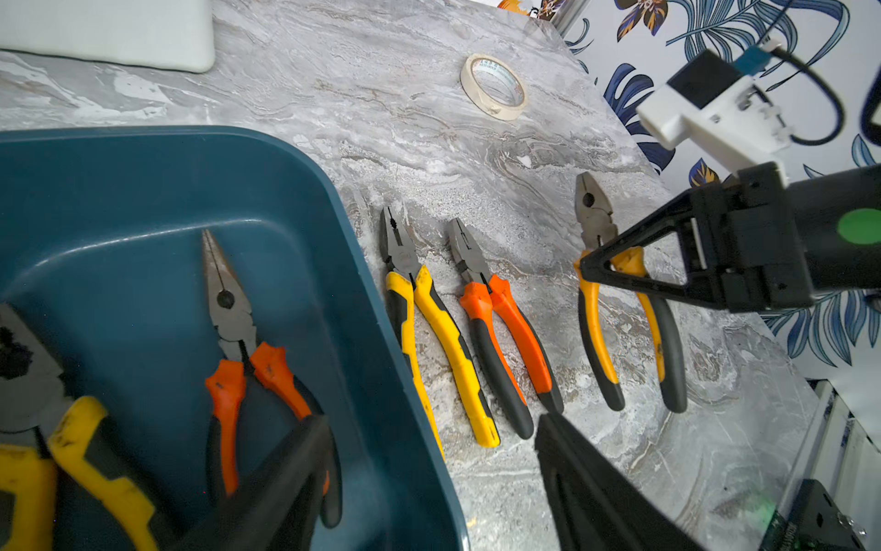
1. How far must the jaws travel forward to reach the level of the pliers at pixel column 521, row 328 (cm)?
13.0
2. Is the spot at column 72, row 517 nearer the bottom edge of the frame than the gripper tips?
yes
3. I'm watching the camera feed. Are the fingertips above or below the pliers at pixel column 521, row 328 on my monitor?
below
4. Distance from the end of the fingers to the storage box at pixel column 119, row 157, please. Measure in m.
0.180
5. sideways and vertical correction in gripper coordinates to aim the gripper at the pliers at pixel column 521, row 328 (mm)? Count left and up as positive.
[-68, -67]
